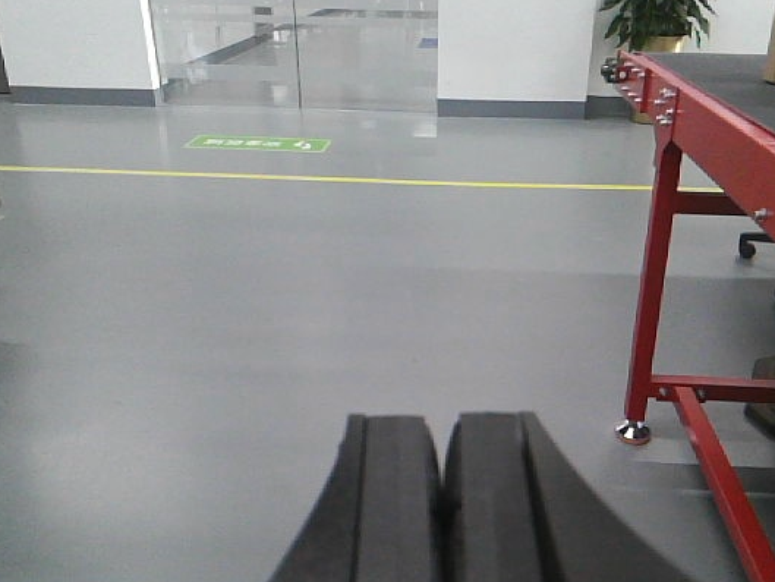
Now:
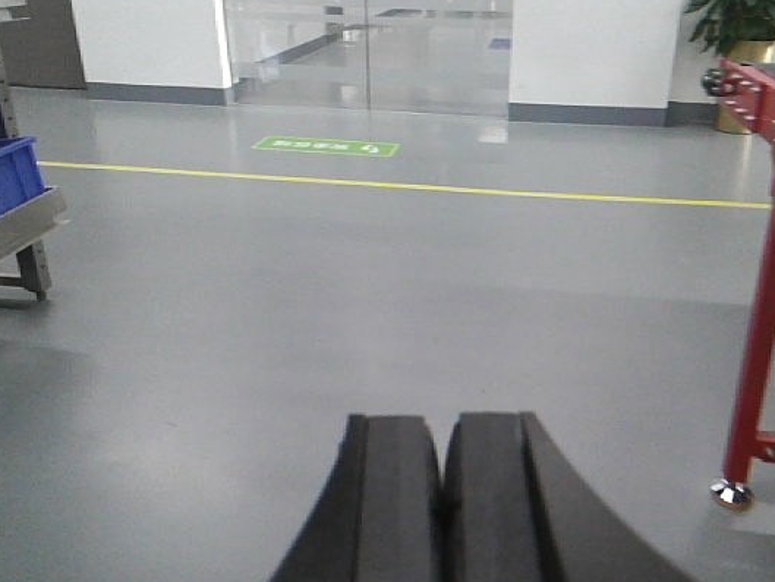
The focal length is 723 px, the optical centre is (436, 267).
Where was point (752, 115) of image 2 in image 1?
[639, 97]
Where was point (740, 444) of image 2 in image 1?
[637, 387]
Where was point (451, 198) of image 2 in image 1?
[383, 189]
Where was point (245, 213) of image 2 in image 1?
[180, 208]
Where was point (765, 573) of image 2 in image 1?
[660, 496]
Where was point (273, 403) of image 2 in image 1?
[214, 379]
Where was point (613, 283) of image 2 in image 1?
[534, 261]
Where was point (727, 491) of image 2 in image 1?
[629, 430]
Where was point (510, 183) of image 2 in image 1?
[439, 174]
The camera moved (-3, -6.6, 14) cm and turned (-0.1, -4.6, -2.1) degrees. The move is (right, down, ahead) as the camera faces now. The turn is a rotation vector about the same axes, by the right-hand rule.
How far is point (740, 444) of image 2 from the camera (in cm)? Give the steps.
Same point in image 1: (637, 387)
Lens distortion: small
Corrected for the turn = (637, 387) rotated by (0.1, 4.6, 2.1) degrees = (696, 397)
Disparity in y = 397 − 444 = -47 px
Pixels from centre = 397 − 267 = 130 px
Depth = (focal length × move down − pixels from centre × move ahead) ÷ disparity = (723 × (-6.6) − 130 × 14) ÷ (-47) = (-4771.8 − 1820) ÷ (-47) = -6591.8 ÷ (-47) = 140.3 cm
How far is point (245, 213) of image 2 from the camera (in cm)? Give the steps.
Same point in image 1: (180, 208)
Lens distortion: small
Corrected for the turn = (180, 208) rotated by (0.1, 4.6, 2.1) degrees = (246, 200)
Disparity in y = 200 − 213 = -13 px
Pixels from centre = 200 − 267 = -67 px
Depth = (focal length × move down − pixels from centre × move ahead) ÷ disparity = (723 × (-6.6) − (-67) × 14) ÷ (-13) = (-4771.8 − (-938)) ÷ (-13) = -3833.8 ÷ (-13) = 294.9 cm
